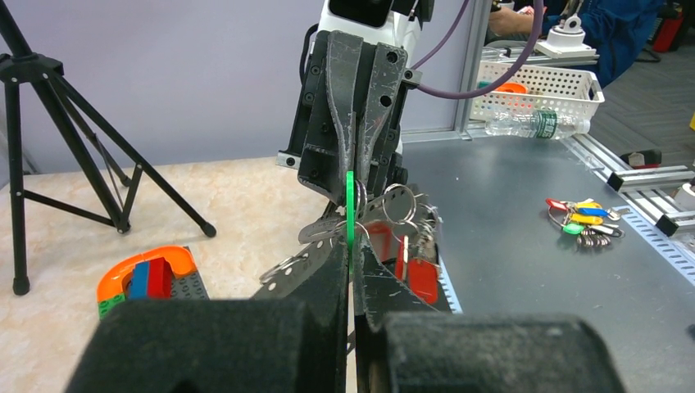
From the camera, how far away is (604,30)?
125.7 centimetres

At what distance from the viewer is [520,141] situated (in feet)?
2.702

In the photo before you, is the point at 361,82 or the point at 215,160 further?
the point at 215,160

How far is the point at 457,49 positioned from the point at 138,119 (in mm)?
711

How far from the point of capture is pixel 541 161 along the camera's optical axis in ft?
2.480

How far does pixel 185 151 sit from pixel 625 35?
62.46 inches

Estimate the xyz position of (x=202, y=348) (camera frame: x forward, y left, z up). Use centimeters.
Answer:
(3.1, 1.3, -1.3)

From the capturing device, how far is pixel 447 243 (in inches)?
22.67

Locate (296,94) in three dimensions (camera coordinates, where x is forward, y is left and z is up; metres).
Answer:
(0.777, 0.125, 0.224)

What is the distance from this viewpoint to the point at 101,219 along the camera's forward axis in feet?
1.895

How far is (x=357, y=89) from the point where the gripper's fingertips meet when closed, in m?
0.111

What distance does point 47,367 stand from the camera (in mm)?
429

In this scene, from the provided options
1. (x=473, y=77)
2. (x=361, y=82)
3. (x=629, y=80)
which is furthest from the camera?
(x=629, y=80)

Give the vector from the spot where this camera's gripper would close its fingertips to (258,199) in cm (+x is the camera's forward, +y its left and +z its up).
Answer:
(52.9, 18.1, 1.4)

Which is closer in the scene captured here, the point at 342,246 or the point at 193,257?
the point at 342,246

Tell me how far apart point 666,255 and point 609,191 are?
0.536ft

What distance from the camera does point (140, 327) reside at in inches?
1.27

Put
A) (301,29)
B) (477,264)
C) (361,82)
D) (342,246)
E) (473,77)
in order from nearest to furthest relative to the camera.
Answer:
(342,246) < (361,82) < (477,264) < (301,29) < (473,77)

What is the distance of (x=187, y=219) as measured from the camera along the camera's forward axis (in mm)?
639

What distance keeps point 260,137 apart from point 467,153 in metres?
0.474

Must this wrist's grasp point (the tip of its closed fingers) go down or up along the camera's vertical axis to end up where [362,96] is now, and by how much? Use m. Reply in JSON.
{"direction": "up", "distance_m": 0.081}

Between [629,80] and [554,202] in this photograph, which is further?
[629,80]

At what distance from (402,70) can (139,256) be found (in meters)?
0.496

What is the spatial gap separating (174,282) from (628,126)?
317.8 centimetres

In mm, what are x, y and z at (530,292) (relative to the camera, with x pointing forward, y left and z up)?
(497, -251, -136)

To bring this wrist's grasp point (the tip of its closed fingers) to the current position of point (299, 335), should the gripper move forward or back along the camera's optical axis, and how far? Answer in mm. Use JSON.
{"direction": "back", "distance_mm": 117}

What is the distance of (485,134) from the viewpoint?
84.9 cm
